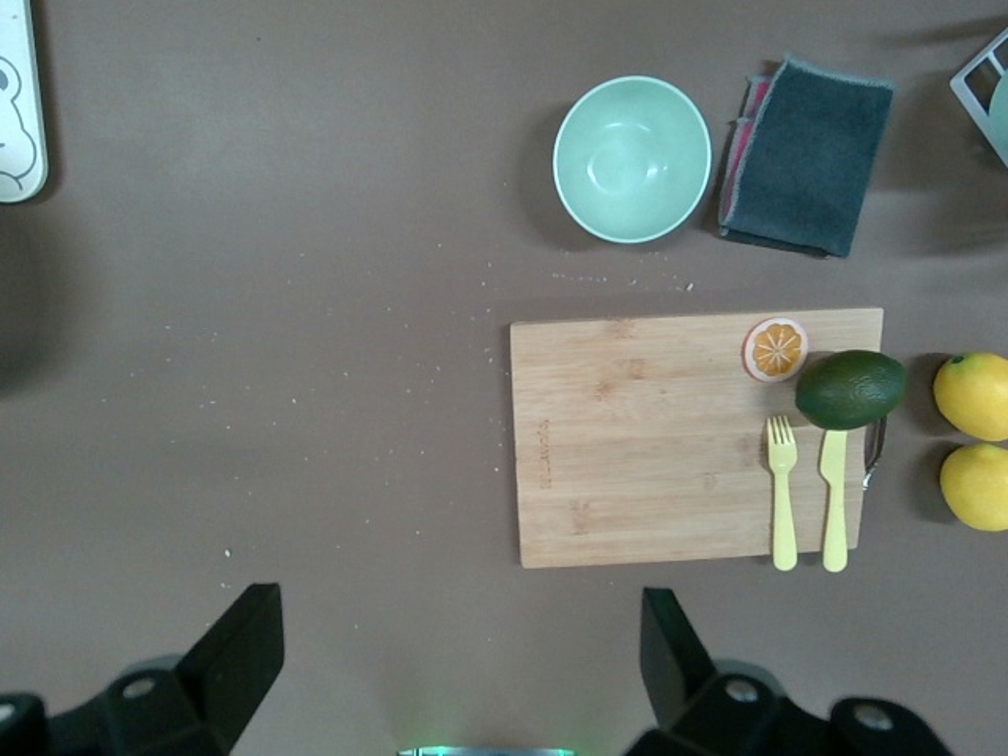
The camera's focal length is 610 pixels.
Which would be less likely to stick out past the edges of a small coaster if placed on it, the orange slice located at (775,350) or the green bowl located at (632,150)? The orange slice
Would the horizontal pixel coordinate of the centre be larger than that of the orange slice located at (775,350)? No
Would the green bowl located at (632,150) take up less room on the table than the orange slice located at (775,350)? No
